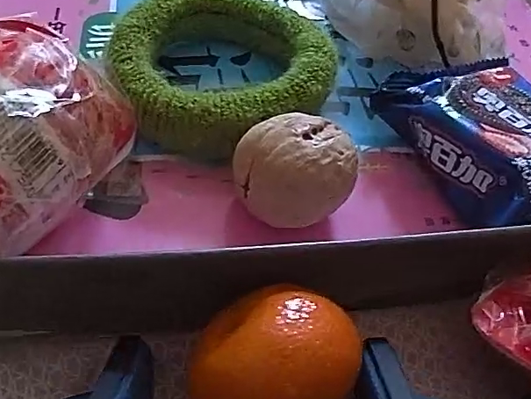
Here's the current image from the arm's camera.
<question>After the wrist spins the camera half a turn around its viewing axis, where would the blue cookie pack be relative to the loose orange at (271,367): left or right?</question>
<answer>left</answer>
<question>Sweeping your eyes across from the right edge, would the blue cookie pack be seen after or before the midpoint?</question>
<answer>before</answer>
